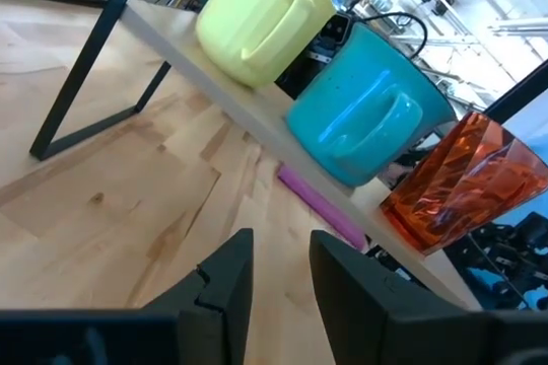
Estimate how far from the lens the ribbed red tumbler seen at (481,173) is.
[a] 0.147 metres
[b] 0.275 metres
[b]
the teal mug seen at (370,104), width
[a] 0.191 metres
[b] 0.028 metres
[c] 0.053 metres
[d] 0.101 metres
[d]
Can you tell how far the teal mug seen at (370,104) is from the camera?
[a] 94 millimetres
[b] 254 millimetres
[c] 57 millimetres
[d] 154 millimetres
[b]
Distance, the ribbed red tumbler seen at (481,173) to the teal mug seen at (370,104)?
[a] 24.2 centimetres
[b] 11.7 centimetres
[b]
